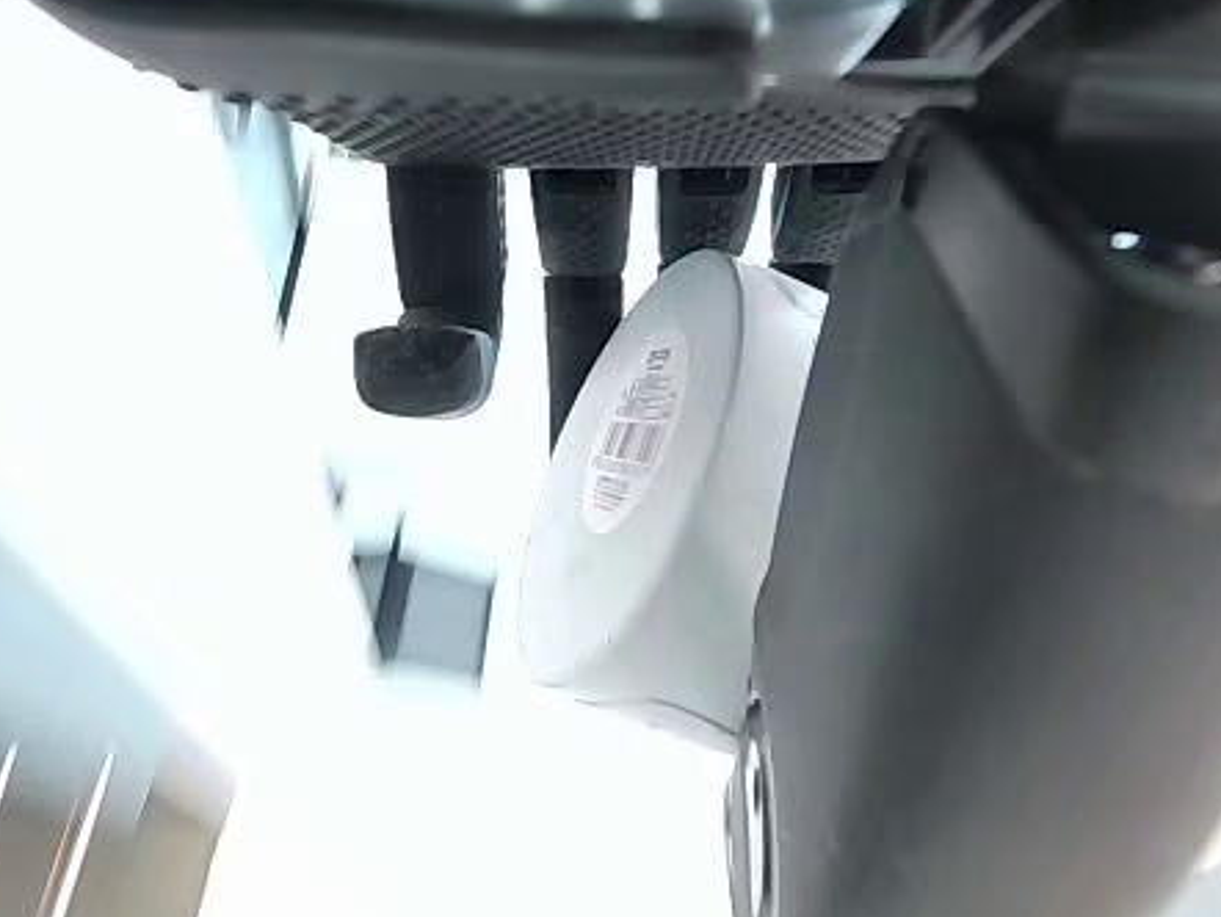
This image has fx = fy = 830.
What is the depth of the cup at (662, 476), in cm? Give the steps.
Actual size ≈ 5.6 cm
Endpoints: (616, 704), (709, 250)
Size in the image = √((709 - 616)² + (704 - 250)²) = 463 px
Distance from the camera = focal length × actual size / size in the image = 830 × 5.6 / 463 = 10.0 cm
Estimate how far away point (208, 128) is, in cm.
27.9
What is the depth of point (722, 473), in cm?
8.6
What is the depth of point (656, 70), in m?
0.05
